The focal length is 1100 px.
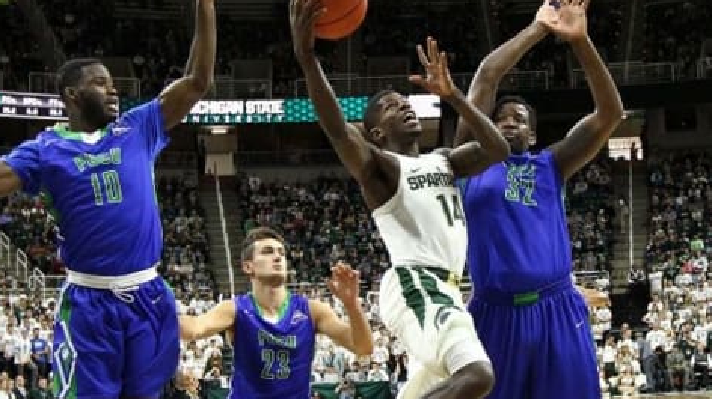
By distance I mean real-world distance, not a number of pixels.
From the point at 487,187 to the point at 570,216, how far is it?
27830 millimetres

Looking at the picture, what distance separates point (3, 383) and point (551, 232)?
1452 cm

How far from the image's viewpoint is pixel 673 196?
32.7 metres

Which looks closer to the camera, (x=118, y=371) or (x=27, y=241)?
(x=118, y=371)

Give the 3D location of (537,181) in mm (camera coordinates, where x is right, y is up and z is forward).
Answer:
(893, 89, 5399)

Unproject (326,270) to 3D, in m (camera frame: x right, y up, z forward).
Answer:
(-0.81, -1.95, 30.30)

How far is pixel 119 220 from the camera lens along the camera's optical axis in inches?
195

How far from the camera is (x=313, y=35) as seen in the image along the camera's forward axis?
499 cm

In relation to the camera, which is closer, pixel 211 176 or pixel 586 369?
pixel 586 369

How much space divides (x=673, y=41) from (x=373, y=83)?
9.72 meters

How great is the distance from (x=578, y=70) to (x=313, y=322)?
29664mm

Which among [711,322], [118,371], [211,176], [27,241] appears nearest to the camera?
[118,371]

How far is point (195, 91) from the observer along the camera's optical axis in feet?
17.9

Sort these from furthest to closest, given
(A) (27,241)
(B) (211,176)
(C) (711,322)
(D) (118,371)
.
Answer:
(B) (211,176) → (A) (27,241) → (C) (711,322) → (D) (118,371)

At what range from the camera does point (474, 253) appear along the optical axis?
17.4 feet

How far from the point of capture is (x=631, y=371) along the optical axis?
72.9 ft

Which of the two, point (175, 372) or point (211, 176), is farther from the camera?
point (211, 176)

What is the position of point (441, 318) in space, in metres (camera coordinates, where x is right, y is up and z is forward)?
(0.37, -0.51, 4.73)

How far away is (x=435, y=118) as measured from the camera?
3340 centimetres

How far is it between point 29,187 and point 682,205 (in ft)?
95.2

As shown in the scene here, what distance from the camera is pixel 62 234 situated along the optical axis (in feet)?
16.3

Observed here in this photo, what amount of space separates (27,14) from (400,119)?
108 ft

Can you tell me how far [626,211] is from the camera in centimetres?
3246
